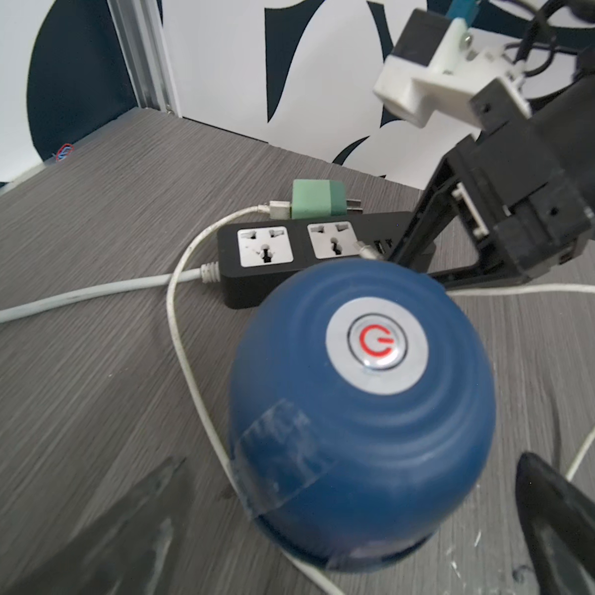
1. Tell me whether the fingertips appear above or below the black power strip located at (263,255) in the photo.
In the photo, the fingertips are below the black power strip located at (263,255).
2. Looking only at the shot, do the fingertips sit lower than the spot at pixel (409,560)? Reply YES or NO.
NO.
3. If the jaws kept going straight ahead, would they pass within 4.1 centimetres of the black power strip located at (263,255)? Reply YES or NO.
NO
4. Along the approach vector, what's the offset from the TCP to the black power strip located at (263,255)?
14.8 centimetres from the fingertips.
